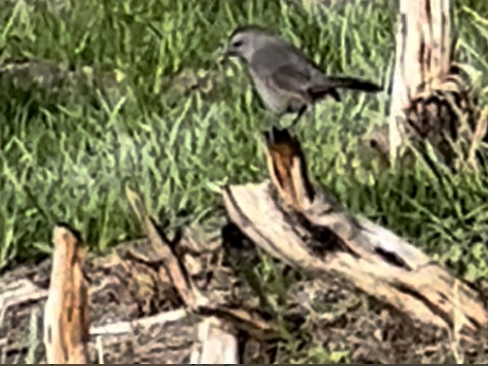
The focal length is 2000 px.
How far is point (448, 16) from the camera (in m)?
2.697
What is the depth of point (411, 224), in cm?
259.8
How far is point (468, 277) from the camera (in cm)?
257.0
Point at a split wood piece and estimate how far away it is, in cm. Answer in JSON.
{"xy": [422, 14], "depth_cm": 270.2}
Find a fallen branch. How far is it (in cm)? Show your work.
Location: (347, 245)
Opposite edges: (233, 186), (486, 326)
Size in the image = sqrt((486 - 233)**2 + (326 - 186)**2) = 289 px
Real size ~ 37.1 cm
Distance = focal length * real size / size in the image = 2000 * 37.1 / 289 = 256.7 cm
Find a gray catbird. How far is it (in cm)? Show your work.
Location: (286, 72)
Opposite edges: (228, 44), (378, 91)
Size in the image = sqrt((378 - 228)**2 + (91 - 44)**2) = 157 px
Real size ~ 20.8 cm
Distance = focal length * real size / size in the image = 2000 * 20.8 / 157 = 265.0 cm
